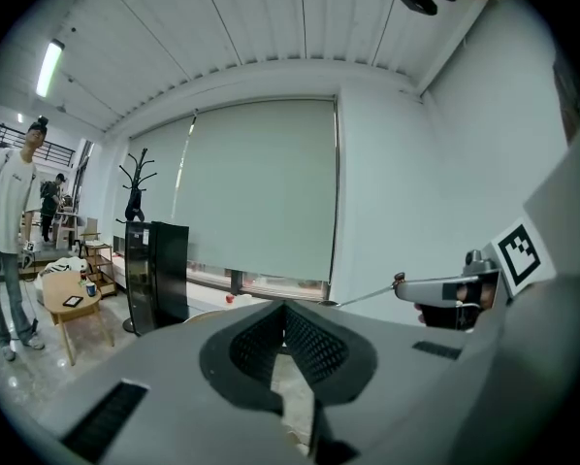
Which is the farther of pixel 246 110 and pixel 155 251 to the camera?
pixel 246 110

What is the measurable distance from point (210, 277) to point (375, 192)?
1971 millimetres

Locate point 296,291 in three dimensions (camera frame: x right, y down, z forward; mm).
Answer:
(71, 643, 1522)

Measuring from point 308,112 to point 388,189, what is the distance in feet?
3.760

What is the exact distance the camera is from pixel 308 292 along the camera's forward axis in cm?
151.2

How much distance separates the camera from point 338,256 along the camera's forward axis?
1.155 meters

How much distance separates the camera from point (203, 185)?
1.364 metres

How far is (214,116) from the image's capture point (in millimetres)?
1380

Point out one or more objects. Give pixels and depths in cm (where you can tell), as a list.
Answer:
- black cabinet (156, 272): 80.5 cm
- coat stand (136, 181)

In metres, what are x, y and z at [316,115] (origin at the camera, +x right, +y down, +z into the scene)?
(0.293, -1.245, 1.290)

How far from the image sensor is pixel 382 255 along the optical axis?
1018 mm

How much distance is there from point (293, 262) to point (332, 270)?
353 mm

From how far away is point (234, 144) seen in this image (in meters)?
1.348

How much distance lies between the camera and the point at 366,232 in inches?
40.61

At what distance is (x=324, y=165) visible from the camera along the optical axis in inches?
50.32

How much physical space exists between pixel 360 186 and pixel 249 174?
99.8cm

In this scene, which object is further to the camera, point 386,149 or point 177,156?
point 177,156

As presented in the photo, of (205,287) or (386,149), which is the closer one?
(386,149)
